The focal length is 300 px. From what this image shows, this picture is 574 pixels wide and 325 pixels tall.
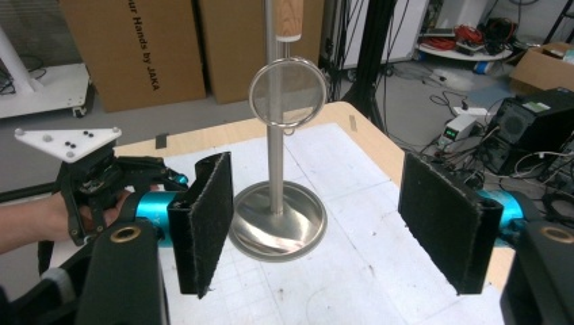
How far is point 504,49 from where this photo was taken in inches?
97.26

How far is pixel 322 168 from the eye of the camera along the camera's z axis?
1.711ft

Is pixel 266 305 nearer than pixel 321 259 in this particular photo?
Yes

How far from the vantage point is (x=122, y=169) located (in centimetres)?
35.4

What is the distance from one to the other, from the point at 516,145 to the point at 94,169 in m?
1.636

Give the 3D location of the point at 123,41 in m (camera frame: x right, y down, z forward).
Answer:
(-0.898, -0.665, 1.611)

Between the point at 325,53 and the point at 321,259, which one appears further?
the point at 325,53

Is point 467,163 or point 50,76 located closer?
point 467,163

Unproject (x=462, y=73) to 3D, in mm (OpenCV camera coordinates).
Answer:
(1450, -728, 2415)

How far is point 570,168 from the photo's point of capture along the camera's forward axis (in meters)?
1.347

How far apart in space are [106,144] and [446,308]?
42.7cm

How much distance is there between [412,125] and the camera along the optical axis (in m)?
1.832

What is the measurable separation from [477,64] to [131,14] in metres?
2.563

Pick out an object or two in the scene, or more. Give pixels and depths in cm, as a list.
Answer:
- hanging strainer [284,92]: 26.5 cm

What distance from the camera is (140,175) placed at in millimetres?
357

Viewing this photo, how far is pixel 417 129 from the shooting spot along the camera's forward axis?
5.903 feet

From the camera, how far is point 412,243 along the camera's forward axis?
406 mm

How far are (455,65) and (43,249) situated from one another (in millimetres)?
2955
